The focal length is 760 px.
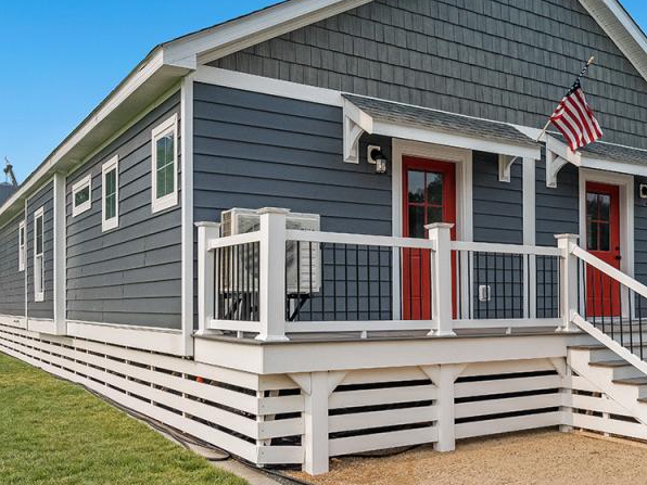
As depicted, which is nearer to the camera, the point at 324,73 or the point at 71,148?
the point at 324,73

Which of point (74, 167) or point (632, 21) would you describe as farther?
point (74, 167)

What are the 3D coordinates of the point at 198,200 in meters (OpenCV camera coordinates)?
(-1.06, -0.36, 6.59)

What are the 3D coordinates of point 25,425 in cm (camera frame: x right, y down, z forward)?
(-266, 165, 717)

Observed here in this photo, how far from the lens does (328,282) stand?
7016mm

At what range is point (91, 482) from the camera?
5138mm

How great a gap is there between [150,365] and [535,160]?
4.70 meters

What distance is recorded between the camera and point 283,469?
5.57 meters

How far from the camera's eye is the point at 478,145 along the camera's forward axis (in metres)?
7.18

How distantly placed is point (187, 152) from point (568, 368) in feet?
12.8

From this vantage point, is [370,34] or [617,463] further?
[370,34]

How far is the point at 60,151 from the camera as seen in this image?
34.4 feet

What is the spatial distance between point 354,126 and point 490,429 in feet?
9.87

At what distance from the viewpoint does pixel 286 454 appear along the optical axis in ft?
18.3

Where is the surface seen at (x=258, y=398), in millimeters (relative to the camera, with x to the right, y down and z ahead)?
(-451, 1111, 5499)

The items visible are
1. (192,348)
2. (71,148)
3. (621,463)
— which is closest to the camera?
(621,463)

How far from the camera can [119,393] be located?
8864 mm

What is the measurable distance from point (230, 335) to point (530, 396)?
272 cm

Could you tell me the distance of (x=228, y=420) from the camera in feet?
19.5

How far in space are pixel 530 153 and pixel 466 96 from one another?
1.12 m

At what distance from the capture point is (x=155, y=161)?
7.45 metres

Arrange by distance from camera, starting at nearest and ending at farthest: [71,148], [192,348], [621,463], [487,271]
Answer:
[621,463], [192,348], [487,271], [71,148]

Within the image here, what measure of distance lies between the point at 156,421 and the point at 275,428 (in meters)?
2.36
